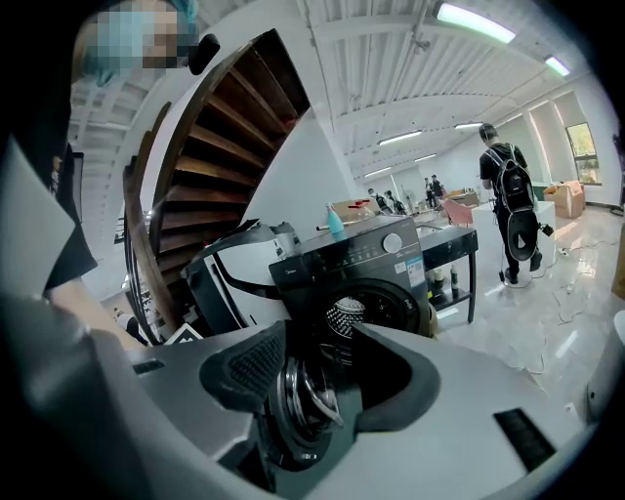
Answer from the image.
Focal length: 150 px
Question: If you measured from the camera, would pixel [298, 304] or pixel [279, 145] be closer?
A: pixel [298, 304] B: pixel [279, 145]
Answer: A: pixel [298, 304]

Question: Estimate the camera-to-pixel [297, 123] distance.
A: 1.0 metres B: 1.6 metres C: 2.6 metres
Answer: B: 1.6 metres

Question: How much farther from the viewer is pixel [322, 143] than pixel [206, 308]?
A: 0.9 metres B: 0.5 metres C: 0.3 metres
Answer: A: 0.9 metres

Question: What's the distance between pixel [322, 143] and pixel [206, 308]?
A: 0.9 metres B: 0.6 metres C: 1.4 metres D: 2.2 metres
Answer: D: 2.2 metres

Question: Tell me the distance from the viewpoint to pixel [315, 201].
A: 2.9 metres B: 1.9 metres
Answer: B: 1.9 metres

